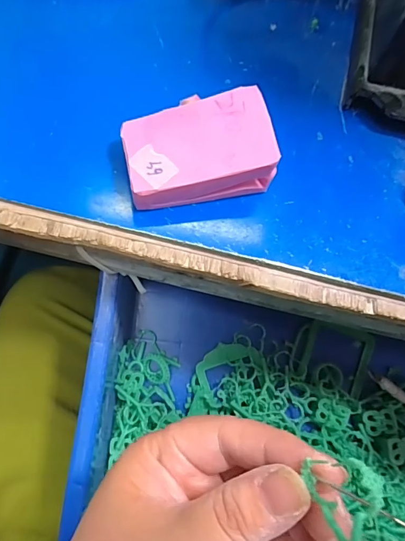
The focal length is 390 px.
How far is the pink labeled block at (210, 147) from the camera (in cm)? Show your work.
Endpoints: (126, 165), (276, 136)
True span ≈ 7.8 cm
Apparent span = √((276 - 126)² + (165 - 136)²) = 153 px
Distance = focal length · true span / apparent span = 390 · 7.8 / 153 = 19.9 cm
